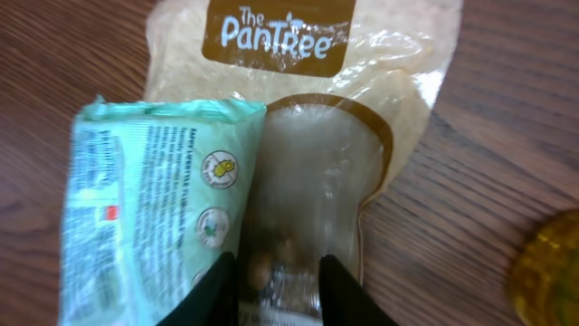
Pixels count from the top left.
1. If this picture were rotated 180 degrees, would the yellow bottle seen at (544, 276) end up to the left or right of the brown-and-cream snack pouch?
left
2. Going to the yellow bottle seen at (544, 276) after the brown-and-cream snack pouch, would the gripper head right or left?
right
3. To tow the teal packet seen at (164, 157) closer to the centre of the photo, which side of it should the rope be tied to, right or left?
right
